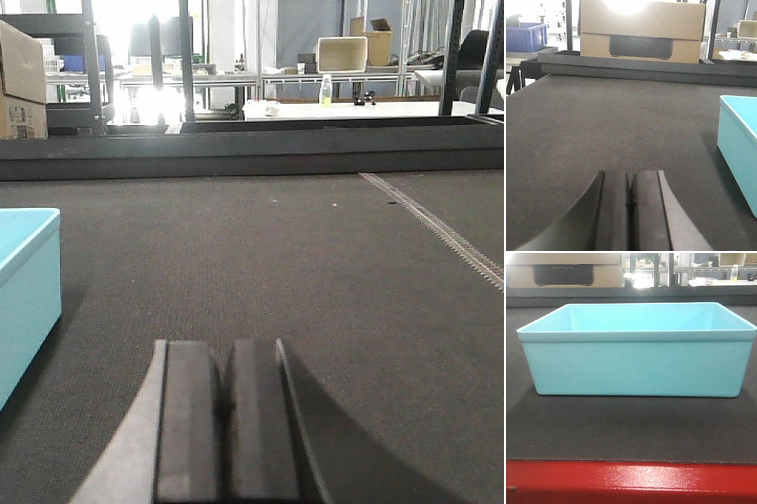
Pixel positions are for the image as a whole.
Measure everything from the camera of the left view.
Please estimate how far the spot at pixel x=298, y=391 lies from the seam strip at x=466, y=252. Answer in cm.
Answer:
59 cm
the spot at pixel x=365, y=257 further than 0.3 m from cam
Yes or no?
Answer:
yes
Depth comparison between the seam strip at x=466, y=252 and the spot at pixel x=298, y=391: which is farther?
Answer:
the seam strip at x=466, y=252
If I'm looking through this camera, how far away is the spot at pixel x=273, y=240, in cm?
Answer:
67 cm
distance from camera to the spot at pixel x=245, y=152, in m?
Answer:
0.97 m
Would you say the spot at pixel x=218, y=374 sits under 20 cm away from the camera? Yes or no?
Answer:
yes
